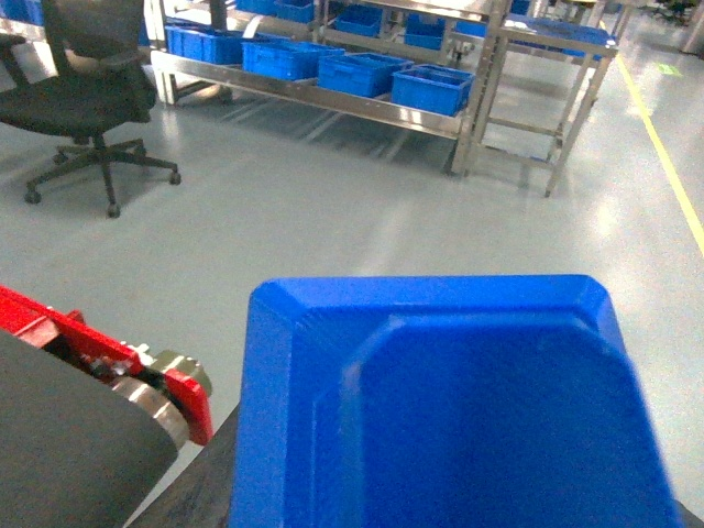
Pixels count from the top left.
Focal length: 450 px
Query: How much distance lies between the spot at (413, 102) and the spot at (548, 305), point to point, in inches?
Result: 96.2 inches
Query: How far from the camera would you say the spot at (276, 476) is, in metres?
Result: 0.065 metres
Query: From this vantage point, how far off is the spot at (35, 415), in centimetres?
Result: 33.4 centimetres
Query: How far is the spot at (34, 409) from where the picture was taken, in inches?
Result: 13.3 inches
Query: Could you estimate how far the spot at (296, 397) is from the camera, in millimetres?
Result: 70 millimetres
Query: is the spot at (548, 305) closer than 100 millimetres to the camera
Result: Yes
